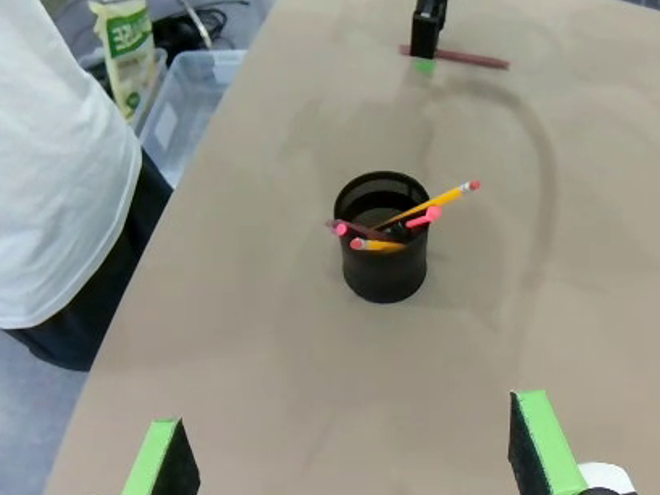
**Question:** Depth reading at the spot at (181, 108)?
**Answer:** About 196.0 cm

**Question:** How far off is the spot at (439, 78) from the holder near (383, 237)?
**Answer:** About 31.5 cm

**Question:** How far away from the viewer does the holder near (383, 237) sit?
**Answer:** About 47.3 cm

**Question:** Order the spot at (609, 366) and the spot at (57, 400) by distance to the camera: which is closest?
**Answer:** The spot at (609, 366)

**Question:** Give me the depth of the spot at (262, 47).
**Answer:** About 75.5 cm

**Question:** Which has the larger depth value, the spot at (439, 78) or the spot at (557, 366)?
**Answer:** The spot at (439, 78)

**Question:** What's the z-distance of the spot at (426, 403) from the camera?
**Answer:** About 50.2 cm

